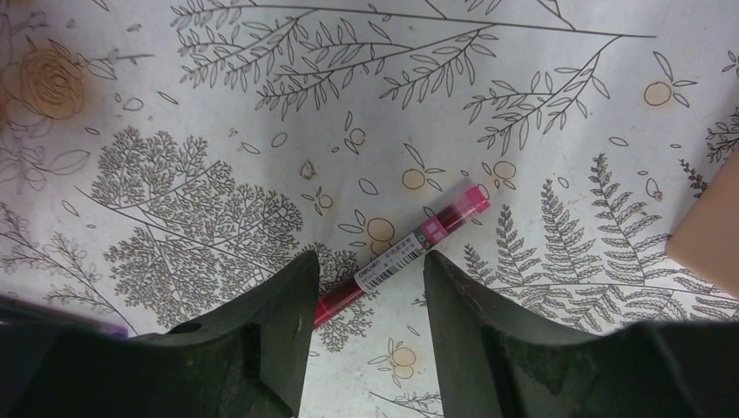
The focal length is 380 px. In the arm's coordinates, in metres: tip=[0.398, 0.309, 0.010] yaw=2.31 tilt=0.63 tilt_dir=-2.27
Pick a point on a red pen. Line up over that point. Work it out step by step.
Red pen: at (410, 254)
Where the gripper would land: (371, 257)
Gap right in the picture ≈ 0.015 m
Gap up in the picture ≈ 0.002 m
Picture right, in the arm's axes = (cos(yaw), sin(yaw)) = (cos(2.31), sin(2.31)) = (-0.674, 0.739)
Picture up, in the arm's axes = (-sin(yaw), cos(yaw)) = (-0.739, -0.674)
Move = gap right * picture right + gap up * picture up = 0.015 * (-0.674, 0.739) + 0.002 * (-0.739, -0.674) = (-0.012, 0.010) m
Target = tip + move = (0.398, 0.309) + (-0.012, 0.010) = (0.386, 0.319) m
Distance to move = sqrt((-0.012)^2 + 0.010^2) = 0.016 m
Lined up to begin with (within 0.02 m)? 0.016 < 0.02, so yes
